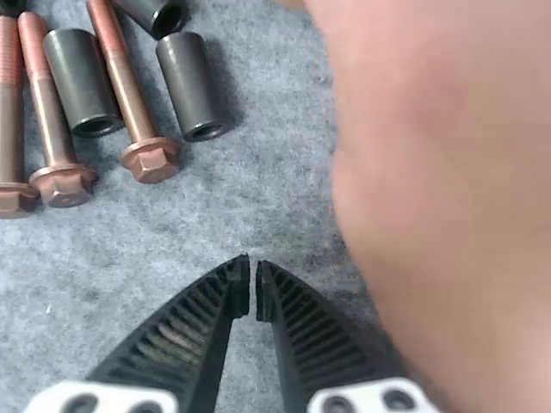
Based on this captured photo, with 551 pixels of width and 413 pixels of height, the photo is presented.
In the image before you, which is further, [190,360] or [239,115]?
[239,115]

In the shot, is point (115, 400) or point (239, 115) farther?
point (239, 115)

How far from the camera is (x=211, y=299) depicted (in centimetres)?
11.0

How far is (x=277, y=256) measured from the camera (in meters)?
0.14

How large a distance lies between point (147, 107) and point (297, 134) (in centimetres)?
5.6

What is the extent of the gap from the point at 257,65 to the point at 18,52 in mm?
95

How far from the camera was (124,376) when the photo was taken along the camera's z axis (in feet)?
0.27

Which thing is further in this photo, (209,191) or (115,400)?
(209,191)

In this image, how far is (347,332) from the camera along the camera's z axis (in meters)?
0.10

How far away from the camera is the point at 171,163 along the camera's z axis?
13.5cm

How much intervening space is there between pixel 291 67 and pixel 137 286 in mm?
101

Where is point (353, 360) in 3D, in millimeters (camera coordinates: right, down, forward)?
(18, 35, 88)

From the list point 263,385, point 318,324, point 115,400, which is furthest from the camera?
point 263,385

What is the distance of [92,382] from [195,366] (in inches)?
0.80

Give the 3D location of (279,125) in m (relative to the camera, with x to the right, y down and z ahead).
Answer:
(0.003, -0.030, 0.147)

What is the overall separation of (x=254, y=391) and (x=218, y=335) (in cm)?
5.0

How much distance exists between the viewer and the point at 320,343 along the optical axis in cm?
9.4

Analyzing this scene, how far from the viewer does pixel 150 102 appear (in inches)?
5.98

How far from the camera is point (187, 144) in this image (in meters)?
0.15

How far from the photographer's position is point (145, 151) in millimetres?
132

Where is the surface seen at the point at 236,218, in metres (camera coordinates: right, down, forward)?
(-0.013, 0.005, 0.145)

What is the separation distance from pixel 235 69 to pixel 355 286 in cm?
9.3

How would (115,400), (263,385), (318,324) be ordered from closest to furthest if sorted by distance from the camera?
(115,400)
(318,324)
(263,385)
